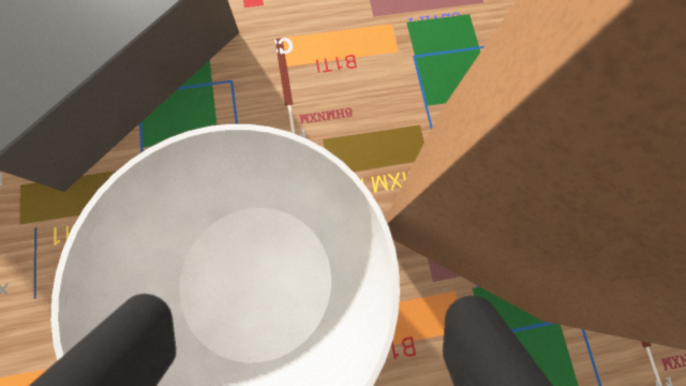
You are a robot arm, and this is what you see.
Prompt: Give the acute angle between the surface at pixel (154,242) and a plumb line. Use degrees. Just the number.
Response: 31

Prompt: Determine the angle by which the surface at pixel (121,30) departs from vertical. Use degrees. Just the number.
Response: 90

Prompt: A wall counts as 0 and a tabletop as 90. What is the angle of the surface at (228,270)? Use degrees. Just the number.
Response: 90

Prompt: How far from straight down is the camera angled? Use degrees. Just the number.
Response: 13

